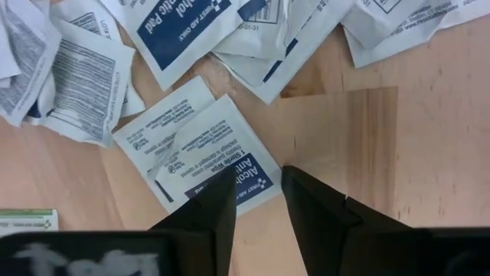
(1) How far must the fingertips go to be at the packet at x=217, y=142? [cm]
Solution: 2.7
